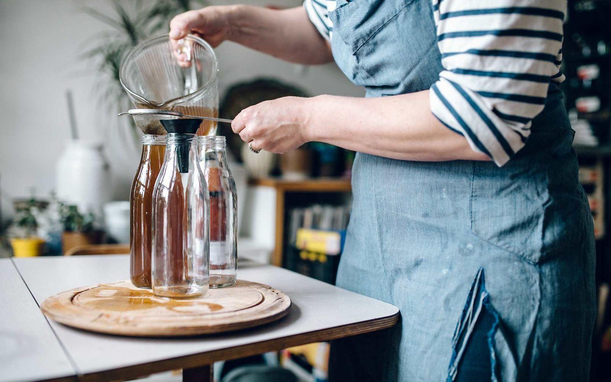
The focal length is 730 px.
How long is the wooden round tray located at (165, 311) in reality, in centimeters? 34.9 centimeters
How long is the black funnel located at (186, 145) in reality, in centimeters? 8.1 centimeters
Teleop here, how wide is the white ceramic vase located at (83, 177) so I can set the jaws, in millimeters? 180 millimeters
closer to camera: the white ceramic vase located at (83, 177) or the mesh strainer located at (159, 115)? the mesh strainer
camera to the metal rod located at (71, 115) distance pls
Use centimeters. 259.2 centimeters
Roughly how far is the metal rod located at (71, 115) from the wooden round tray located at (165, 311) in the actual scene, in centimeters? 174.6 centimeters
